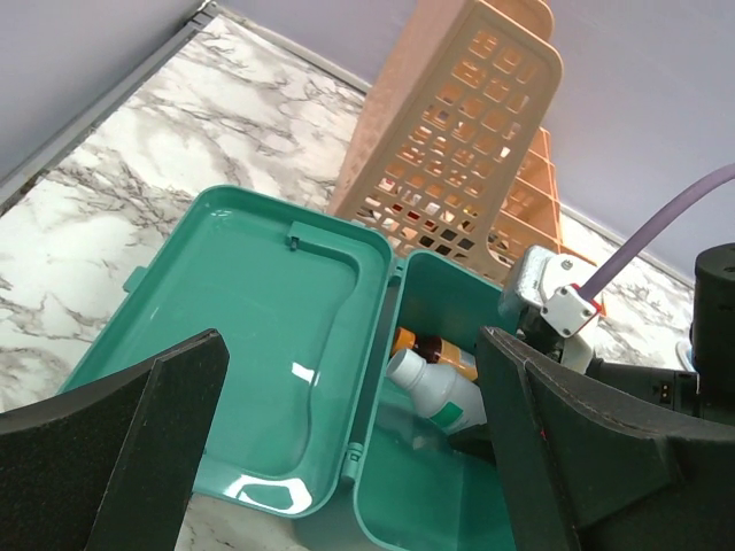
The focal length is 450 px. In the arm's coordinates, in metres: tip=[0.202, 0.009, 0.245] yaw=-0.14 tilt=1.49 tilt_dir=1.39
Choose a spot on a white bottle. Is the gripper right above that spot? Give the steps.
White bottle: pixel (445, 398)
Spot straight below the gripper: (249, 445)
Gap right in the image ~ 0.136 m
Gap up in the image ~ 0.046 m
Image right, in the arm's axes = (cos(yaw), sin(yaw)) = (cos(-0.14), sin(-0.14)) = (0.990, -0.140)
Image up, in the arm's axes = (-sin(yaw), cos(yaw)) = (0.140, 0.990)
Move = gap right * image right + gap up * image up = 0.136 * (0.990, -0.140) + 0.046 * (0.140, 0.990) = (0.141, 0.026) m
New position = tip + move = (0.202, 0.009) + (0.141, 0.026) = (0.343, 0.035) m
Length of the move = sqrt(0.141**2 + 0.026**2) = 0.143 m
Lined up (within 0.02 m)? 0.143 >= 0.02, so no
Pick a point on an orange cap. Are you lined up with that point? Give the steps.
Orange cap: pixel (404, 339)
Spot straight below the gripper: (249, 445)
Gap right in the image ~ 0.136 m
Gap up in the image ~ 0.121 m
Image right, in the arm's axes = (cos(yaw), sin(yaw)) = (cos(-0.14), sin(-0.14)) = (0.990, -0.140)
Image up, in the arm's axes = (-sin(yaw), cos(yaw)) = (0.140, 0.990)
Move = gap right * image right + gap up * image up = 0.136 * (0.990, -0.140) + 0.121 * (0.140, 0.990) = (0.152, 0.101) m
New position = tip + move = (0.202, 0.009) + (0.152, 0.101) = (0.354, 0.110) m
Length of the move = sqrt(0.152**2 + 0.101**2) = 0.182 m
Lined up (within 0.02 m)? 0.182 >= 0.02, so no
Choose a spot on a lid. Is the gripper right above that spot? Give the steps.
Lid: pixel (287, 278)
Spot straight below the gripper: (249, 445)
Gap right in the image ~ 0.013 m
Gap up in the image ~ 0.124 m
Image right, in the arm's axes = (cos(yaw), sin(yaw)) = (cos(-0.14), sin(-0.14)) = (0.990, -0.140)
Image up, in the arm's axes = (-sin(yaw), cos(yaw)) = (0.140, 0.990)
Move = gap right * image right + gap up * image up = 0.013 * (0.990, -0.140) + 0.124 * (0.140, 0.990) = (0.030, 0.121) m
New position = tip + move = (0.202, 0.009) + (0.030, 0.121) = (0.232, 0.130) m
Length of the move = sqrt(0.030**2 + 0.121**2) = 0.125 m
Lined up (within 0.02 m)? 0.125 >= 0.02, so no
